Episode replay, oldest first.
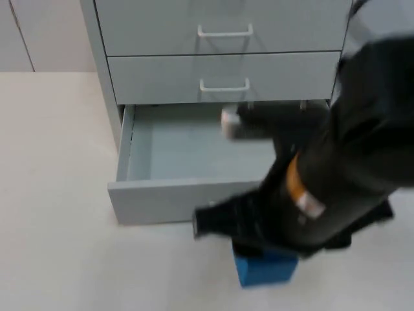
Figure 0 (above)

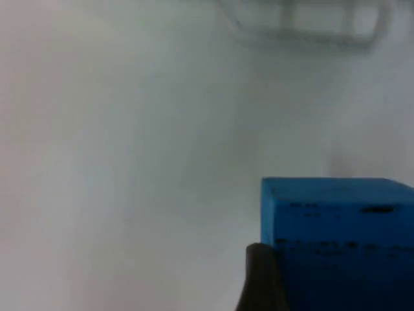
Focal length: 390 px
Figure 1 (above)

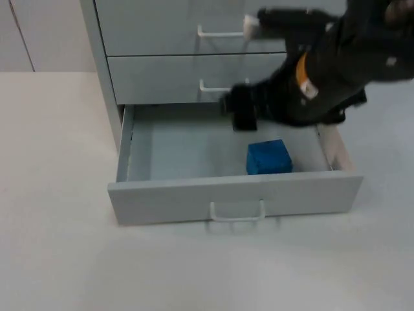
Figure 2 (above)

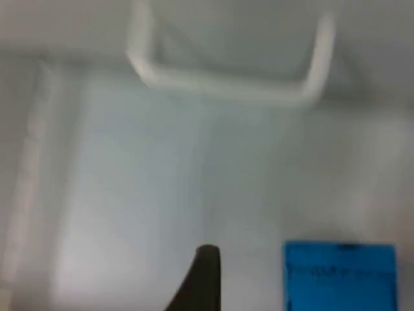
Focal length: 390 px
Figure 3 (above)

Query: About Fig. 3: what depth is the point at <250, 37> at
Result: approx. 14.7 centimetres
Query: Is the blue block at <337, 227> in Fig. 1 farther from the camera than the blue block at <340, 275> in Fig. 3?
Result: no
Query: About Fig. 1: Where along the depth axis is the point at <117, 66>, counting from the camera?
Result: approx. 21.7 centimetres
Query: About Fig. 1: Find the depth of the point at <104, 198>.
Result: approx. 22.9 centimetres
